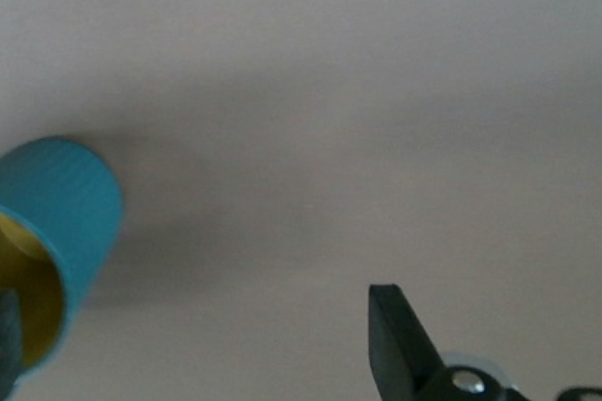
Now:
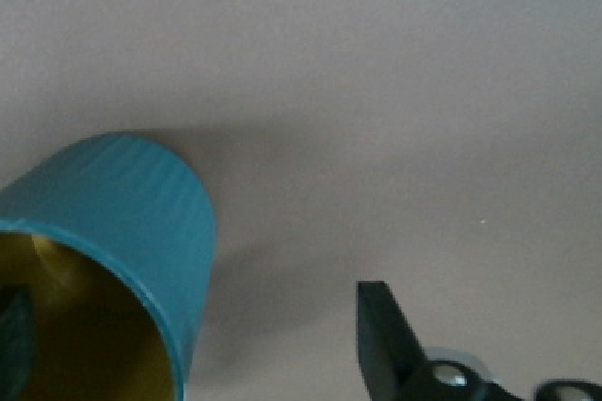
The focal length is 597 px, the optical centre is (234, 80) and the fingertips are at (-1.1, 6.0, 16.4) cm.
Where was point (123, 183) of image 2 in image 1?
[49, 175]
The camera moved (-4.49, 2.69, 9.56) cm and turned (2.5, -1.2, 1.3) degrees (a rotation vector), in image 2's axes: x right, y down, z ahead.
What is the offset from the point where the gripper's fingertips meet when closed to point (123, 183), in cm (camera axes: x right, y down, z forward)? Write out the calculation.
Same point in image 1: (49, 175)
Lens distortion: small
Without the rotation = (49, 175) rotated by (-2.5, 1.2, -1.3) degrees = (64, 205)
Parallax in x = 64 - 123 = -59 px
Pixels from centre = 64 - 234 = -170 px
Depth = (focal length * move right - pixels from centre * move ahead) / parallax = (597 * (-4.49) - (-170) * 9.56) / (-59) = (-2680.53 - (-1625.2)) / (-59) = -1055.33 / (-59) = 17.9 cm
Right of the camera = (x - centre x) * depth / focal length = (123 - 234) * 17.9 / 597 = -3.3 cm
Down from the camera = (y - centre y) * depth / focal length = (183 - 80) * 17.9 / 597 = 3.1 cm
From the fingertips = (right, down, depth) - fingertips = (-3.3, 3.1, 17.9) - (-1.1, 6.0, 16.4) = (-2.2, -2.9, 1.5) cm
Between the fingers? no
